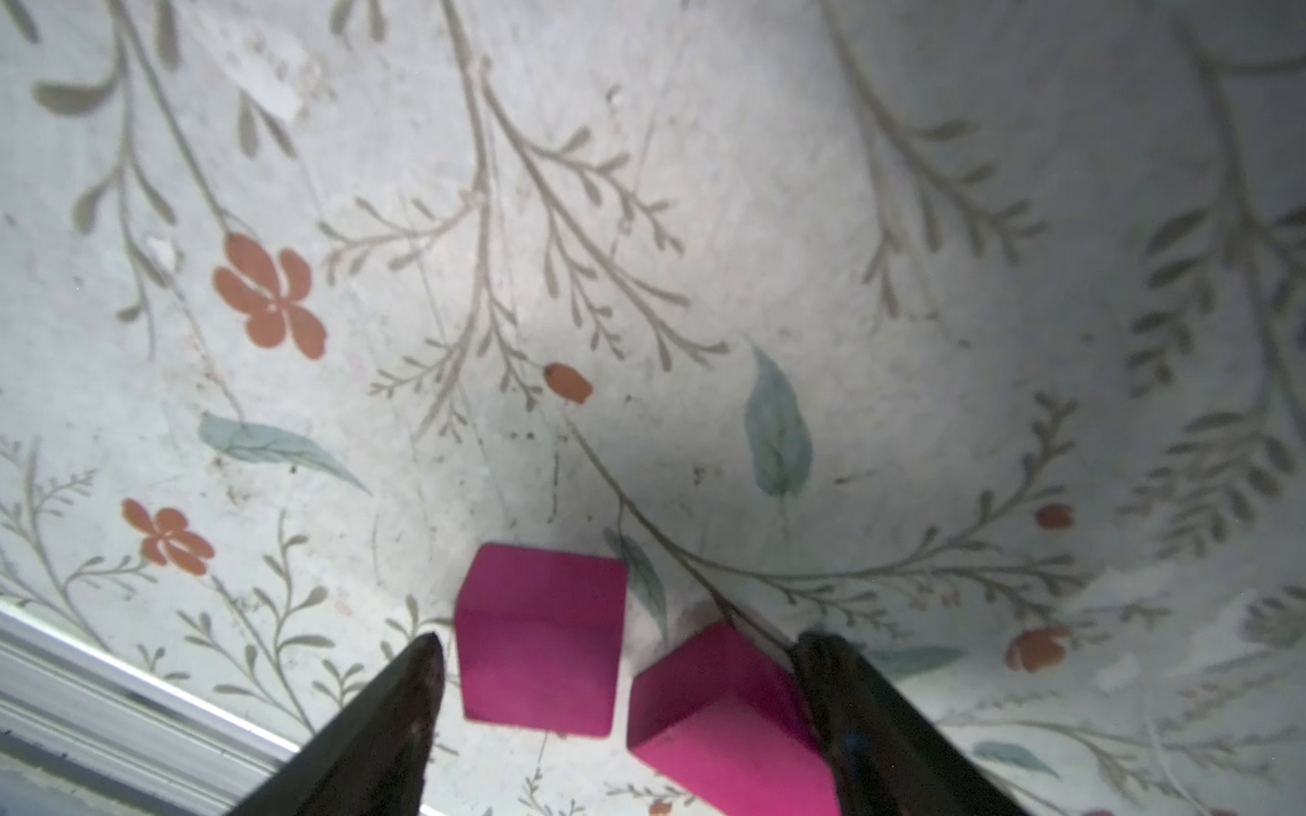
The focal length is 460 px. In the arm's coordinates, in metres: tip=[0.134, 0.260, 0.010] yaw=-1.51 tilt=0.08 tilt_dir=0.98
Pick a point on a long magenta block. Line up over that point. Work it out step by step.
Long magenta block: at (722, 721)
Spot straight below the gripper: (640, 644)
Offset right in the image ≈ 0.017 m
Offset up in the image ≈ -0.002 m
Image right, in the arm's axes = (cos(yaw), sin(yaw)) = (cos(-1.51), sin(-1.51)) = (0.061, -0.998)
Image up, in the arm's axes = (-sin(yaw), cos(yaw)) = (0.998, 0.061)
Move = offset right * image right + offset up * image up = 0.017 * (0.061, -0.998) + (-0.002) * (0.998, 0.061) = (-0.001, -0.017) m
Goal = tip + move = (0.134, 0.260) + (-0.001, -0.017) = (0.133, 0.243) m
Length of the move = sqrt((-0.001)^2 + (-0.017)^2) = 0.017 m
Lined up before the move (within 0.02 m)? 0.017 < 0.02, so yes
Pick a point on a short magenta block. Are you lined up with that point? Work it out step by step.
Short magenta block: at (541, 643)
Spot straight below the gripper: (640, 644)
Offset right in the image ≈ -0.016 m
Offset up in the image ≈ 0.016 m
Image right, in the arm's axes = (cos(yaw), sin(yaw)) = (cos(-1.51), sin(-1.51)) = (0.061, -0.998)
Image up, in the arm's axes = (-sin(yaw), cos(yaw)) = (0.998, 0.061)
Move = offset right * image right + offset up * image up = -0.016 * (0.061, -0.998) + 0.016 * (0.998, 0.061) = (0.015, 0.017) m
Goal = tip + move = (0.134, 0.260) + (0.015, 0.017) = (0.149, 0.277) m
Length of the move = sqrt(0.015^2 + 0.017^2) = 0.023 m
Lined up (within 0.02 m)? 0.023 >= 0.02, so no
